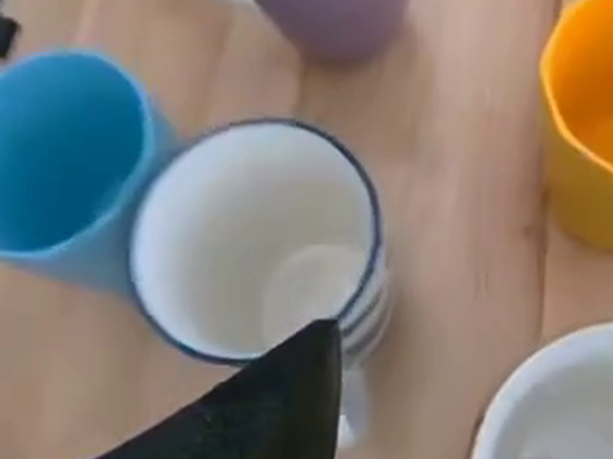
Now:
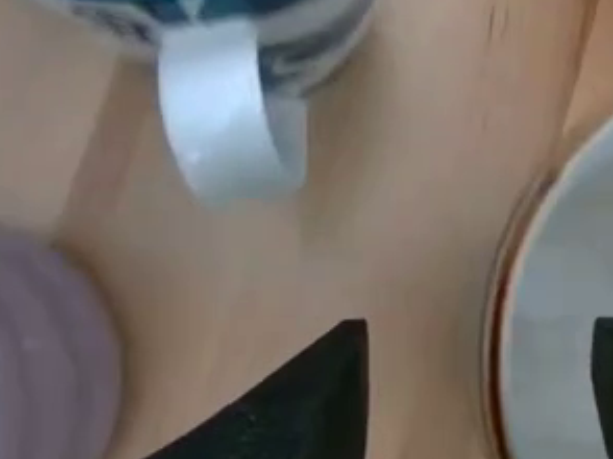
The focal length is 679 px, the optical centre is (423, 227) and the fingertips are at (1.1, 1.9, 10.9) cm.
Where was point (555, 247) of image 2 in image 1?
[548, 433]
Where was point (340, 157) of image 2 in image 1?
[394, 394]
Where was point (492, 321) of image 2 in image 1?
out of view
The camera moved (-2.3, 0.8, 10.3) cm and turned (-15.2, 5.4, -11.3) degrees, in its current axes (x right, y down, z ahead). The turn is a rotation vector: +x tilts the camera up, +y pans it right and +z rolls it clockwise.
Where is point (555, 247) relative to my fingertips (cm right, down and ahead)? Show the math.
In image 1: (548, 433)
Lens distortion: small
With the camera's turn undone = (548, 433) rotated by (15.2, -5.4, 11.3) degrees = (456, 260)
Parallax in x = 456 - 555 = -99 px
Pixels from centre = 456 - 423 = 33 px
Depth = (focal length * move right - pixels from centre * move ahead) / parallax = (679 * (-2.3) - 33 * 10.3) / (-99) = (-1561.7 - 339.9) / (-99) = -1901.6 / (-99) = 19.2 cm
Right of the camera = (x - centre x) * depth / focal length = (555 - 423) * 19.2 / 679 = 3.7 cm
Down from the camera = (y - centre y) * depth / focal length = (247 - 227) * 19.2 / 679 = 0.6 cm
Offset = (right, down, depth) - fingertips = (3.7, 0.6, 19.2) - (1.1, 1.9, 10.9) = (2.6, -1.3, 8.3) cm
Between the fingers? no
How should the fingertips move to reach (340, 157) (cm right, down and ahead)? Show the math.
In image 1: (394, 394)
Lens distortion: small
With the camera's turn undone = (394, 394) rotated by (15.2, -5.4, 11.3) degrees = (317, 197)
Parallax in y = 197 - 157 = 40 px
Pixels from centre = 197 - 227 = -30 px
Depth = (focal length * move down - pixels from centre * move ahead) / parallax = (679 * 0.8 - (-30) * 10.3) / 40 = (543.2 - (-309)) / 40 = 852.2 / 40 = 21.3 cm
Right of the camera = (x - centre x) * depth / focal length = (340 - 423) * 21.3 / 679 = -2.6 cm
Down from the camera = (y - centre y) * depth / focal length = (157 - 227) * 21.3 / 679 = -2.2 cm
Offset = (right, down, depth) - fingertips = (-2.6, -2.2, 21.3) - (1.1, 1.9, 10.9) = (-3.7, -4.1, 10.4) cm
Between the fingers? no
